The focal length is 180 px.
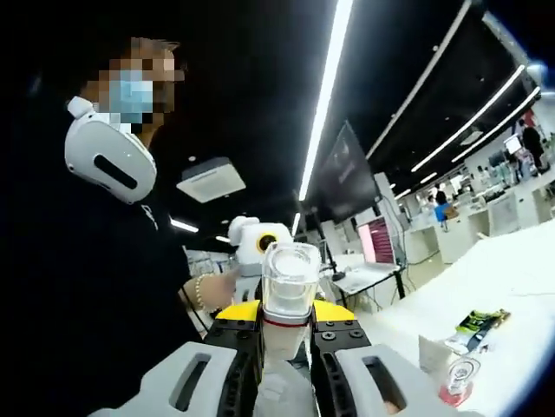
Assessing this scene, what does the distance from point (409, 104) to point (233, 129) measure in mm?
2994

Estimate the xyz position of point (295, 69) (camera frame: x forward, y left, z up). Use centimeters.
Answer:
(156.9, -7.2, 164.6)

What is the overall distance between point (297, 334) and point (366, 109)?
3.171 metres

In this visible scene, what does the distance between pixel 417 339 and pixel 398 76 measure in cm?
299.6

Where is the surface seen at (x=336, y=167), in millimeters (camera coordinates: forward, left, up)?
(932, -252, 264)

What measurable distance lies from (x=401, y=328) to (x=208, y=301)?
550mm

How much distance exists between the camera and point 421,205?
438.1cm

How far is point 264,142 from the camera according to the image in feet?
9.043

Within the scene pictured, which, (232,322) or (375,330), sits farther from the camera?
(375,330)

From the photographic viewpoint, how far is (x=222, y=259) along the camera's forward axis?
5.697 m

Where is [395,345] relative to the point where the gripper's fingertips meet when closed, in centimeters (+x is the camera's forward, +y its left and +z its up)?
(21.6, -28.1, -29.6)

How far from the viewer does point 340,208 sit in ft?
3.398

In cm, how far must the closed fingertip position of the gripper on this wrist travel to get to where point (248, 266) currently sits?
10.4

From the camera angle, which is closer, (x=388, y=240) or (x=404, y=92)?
(x=388, y=240)

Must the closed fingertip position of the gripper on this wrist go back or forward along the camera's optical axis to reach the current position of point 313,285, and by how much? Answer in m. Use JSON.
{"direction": "back", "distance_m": 0.034}

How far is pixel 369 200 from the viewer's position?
2.231 feet

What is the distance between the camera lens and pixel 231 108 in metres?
1.914

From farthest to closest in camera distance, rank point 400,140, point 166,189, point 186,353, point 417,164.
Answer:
1. point 417,164
2. point 400,140
3. point 166,189
4. point 186,353

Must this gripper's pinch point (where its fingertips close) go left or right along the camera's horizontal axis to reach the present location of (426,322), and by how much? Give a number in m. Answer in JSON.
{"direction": "right", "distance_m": 0.402}

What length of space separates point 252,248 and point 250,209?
490.4cm

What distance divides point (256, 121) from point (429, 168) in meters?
5.235

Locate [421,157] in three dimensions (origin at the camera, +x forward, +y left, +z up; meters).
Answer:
(4.136, -3.908, 1.733)

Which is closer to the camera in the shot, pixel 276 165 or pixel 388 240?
pixel 388 240

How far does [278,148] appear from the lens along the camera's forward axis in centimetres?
296.7

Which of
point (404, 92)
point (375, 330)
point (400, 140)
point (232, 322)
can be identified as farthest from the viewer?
point (400, 140)

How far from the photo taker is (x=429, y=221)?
2500mm

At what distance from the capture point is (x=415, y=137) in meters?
3.258
